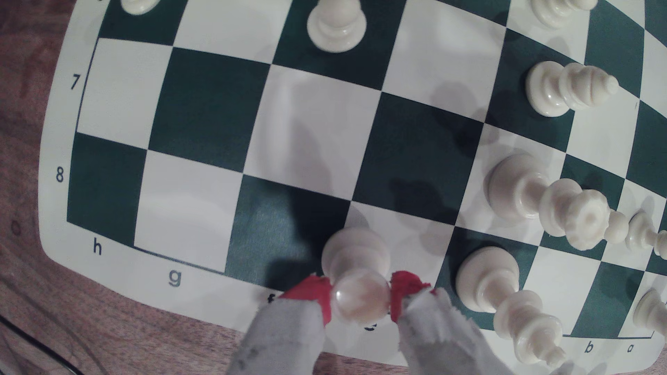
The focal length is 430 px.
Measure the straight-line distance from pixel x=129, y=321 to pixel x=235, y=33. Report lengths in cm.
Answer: 11.8
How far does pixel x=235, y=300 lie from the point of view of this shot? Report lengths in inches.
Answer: 5.7
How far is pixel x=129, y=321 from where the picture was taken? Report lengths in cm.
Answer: 14.5
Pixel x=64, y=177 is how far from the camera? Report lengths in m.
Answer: 0.133
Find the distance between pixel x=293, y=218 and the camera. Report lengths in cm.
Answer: 13.9
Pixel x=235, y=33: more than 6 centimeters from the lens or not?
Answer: Yep.
